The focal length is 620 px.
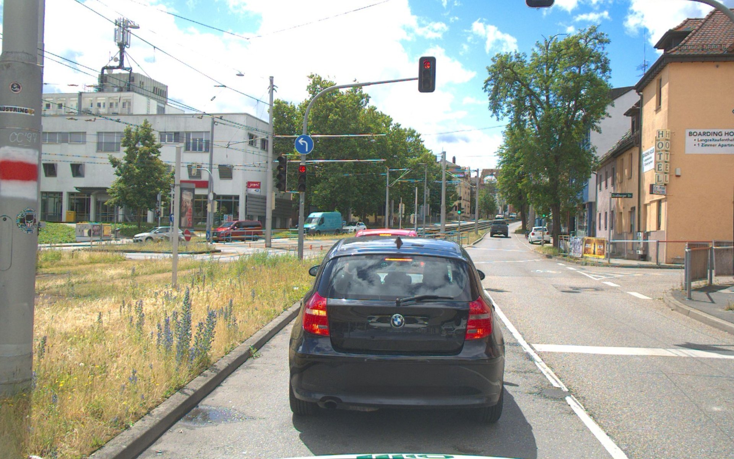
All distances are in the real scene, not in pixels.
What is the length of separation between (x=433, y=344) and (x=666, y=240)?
24083mm

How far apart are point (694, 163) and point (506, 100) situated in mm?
17605

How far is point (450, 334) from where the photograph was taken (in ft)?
14.3

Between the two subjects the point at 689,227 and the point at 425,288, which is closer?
the point at 425,288

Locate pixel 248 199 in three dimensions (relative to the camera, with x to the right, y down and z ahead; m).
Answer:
(-13.81, -2.74, 68.51)

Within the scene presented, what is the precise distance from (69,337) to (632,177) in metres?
31.9

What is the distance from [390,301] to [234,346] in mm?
3305

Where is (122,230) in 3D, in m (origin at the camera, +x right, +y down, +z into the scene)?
(-24.37, 0.44, 59.94)

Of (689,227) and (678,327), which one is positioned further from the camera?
(689,227)

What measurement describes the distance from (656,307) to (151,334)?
9696mm

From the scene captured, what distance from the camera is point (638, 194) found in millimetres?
32312

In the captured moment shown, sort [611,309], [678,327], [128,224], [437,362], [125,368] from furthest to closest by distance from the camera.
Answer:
[128,224] > [611,309] > [678,327] > [125,368] > [437,362]

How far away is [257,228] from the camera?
58.0 meters

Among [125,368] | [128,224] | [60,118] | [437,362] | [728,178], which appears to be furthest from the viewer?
[60,118]

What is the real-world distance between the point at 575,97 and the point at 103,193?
179 feet

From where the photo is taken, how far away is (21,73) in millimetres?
4729

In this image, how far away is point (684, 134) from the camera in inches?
1046

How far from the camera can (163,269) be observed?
19.3 m

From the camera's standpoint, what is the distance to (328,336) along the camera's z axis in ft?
14.6

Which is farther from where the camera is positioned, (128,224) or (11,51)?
(128,224)

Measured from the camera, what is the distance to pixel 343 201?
74504 mm

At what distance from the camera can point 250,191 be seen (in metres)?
68.8

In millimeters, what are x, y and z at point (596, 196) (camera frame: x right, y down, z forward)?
(16538, -2047, 45558)
